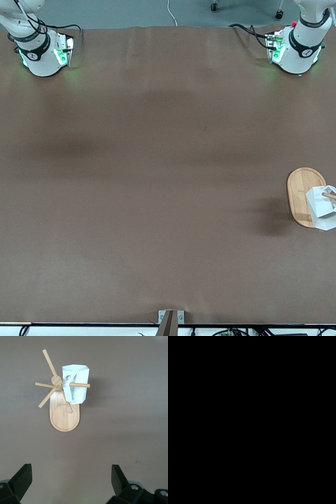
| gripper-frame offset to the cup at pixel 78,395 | Right: 0.5 centimetres, then up: 12.0 centimetres, then forward: 26.2 centimetres. |
